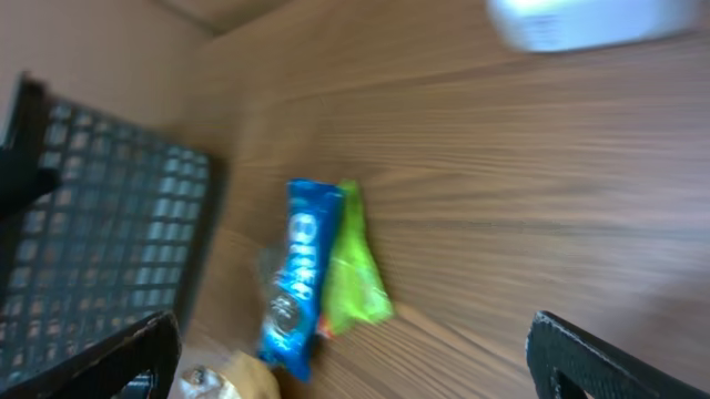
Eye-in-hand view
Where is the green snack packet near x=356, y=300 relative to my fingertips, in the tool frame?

right: 0.1 inches; down: 6.0 inches; forward: 7.5 inches

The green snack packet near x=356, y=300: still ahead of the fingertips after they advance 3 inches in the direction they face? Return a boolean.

true

